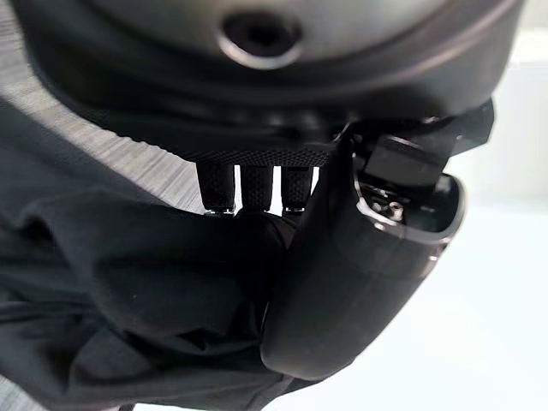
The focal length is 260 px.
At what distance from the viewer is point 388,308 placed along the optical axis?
0.068 metres

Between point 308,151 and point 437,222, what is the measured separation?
4.6 centimetres

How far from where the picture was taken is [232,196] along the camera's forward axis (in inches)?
5.07

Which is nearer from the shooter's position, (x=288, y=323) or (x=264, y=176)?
(x=288, y=323)

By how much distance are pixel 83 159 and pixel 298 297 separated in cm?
19.2

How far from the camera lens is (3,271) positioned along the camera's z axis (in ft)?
0.412

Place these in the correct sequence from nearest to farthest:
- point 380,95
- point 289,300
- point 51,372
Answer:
point 380,95
point 289,300
point 51,372

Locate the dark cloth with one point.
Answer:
[128, 282]

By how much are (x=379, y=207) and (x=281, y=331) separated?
0.052 m

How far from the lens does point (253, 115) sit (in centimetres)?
5.6

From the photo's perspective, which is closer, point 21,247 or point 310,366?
point 310,366

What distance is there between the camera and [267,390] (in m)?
0.103

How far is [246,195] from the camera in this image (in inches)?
5.15

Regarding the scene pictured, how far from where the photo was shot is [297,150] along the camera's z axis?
0.288 feet

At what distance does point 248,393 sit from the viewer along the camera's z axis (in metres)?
0.104

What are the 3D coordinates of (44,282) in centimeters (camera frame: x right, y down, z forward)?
(-12.1, 3.3, 13.0)

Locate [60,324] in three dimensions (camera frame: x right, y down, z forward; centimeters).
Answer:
(-10.9, 5.2, 12.4)

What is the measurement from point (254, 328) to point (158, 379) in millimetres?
43
